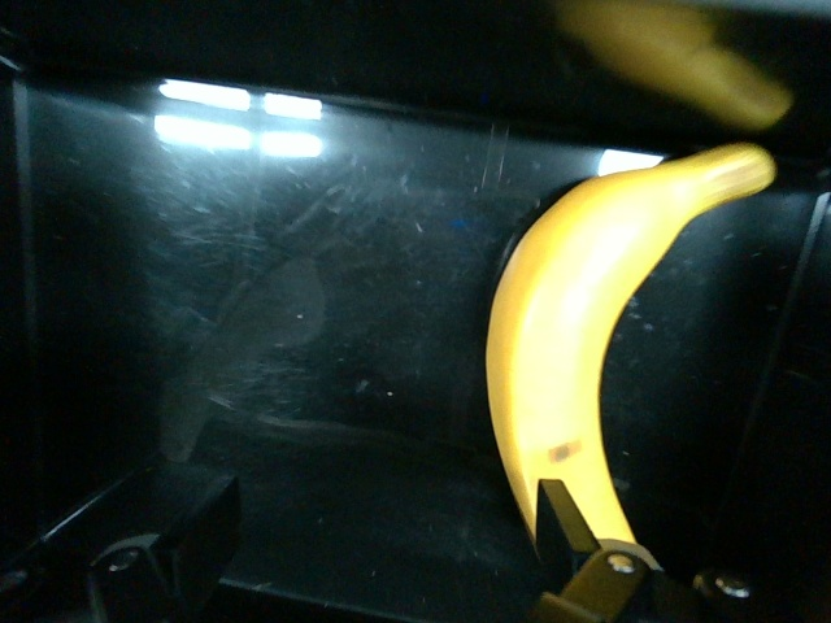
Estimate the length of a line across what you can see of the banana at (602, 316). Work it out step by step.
Physical size ≈ 12.4 cm
Edges: (525, 521), (661, 164)
Size in pixels = √((661 - 525)² + (521 - 164)²) = 382 px
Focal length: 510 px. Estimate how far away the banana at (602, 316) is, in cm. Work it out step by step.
Depth = focal length · physical size / size in pixels = 510 · 12.4 / 382 = 16.6 cm
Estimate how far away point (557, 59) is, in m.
0.117
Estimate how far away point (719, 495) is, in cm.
19.8
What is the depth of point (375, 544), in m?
0.221
